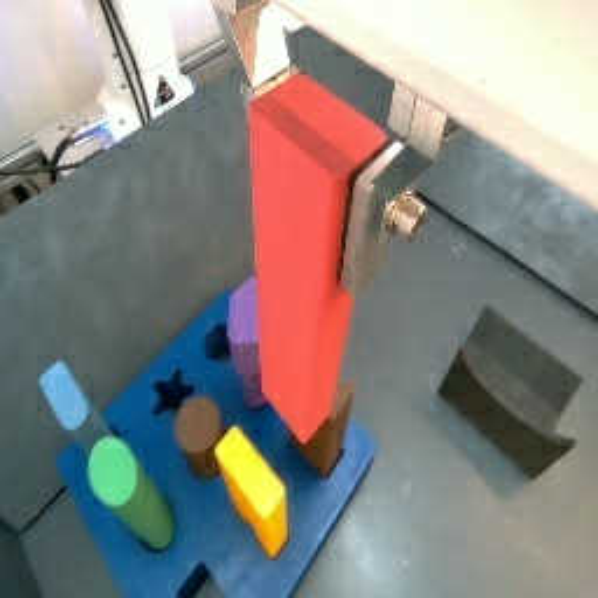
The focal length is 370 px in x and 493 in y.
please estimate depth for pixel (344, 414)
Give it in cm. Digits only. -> 29.3
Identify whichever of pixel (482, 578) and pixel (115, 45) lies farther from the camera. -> pixel (115, 45)
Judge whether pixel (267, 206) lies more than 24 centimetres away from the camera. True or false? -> False.
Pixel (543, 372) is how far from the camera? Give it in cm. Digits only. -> 43.6
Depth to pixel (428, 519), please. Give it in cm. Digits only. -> 38.0
